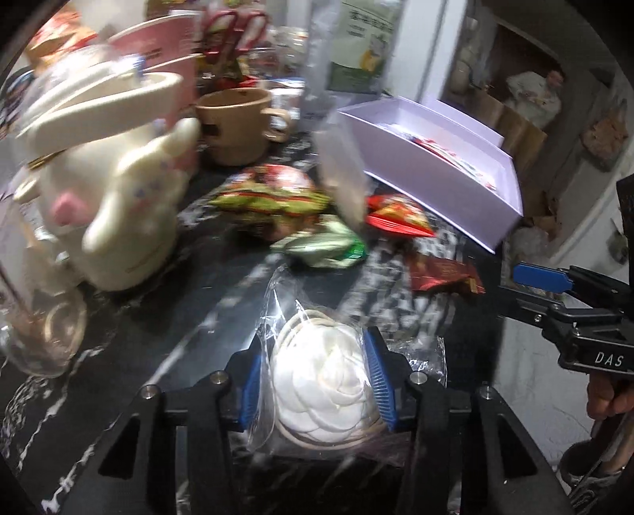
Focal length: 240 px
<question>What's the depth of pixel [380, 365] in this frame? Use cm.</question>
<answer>8.7 centimetres</answer>
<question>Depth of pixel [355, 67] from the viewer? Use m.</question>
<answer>0.247 metres</answer>
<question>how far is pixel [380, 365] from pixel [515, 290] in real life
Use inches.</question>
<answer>4.2 inches</answer>
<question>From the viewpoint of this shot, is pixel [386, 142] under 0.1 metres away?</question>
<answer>no</answer>
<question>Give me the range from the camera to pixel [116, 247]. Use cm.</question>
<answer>10.3 centimetres</answer>
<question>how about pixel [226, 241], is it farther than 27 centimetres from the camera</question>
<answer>no</answer>
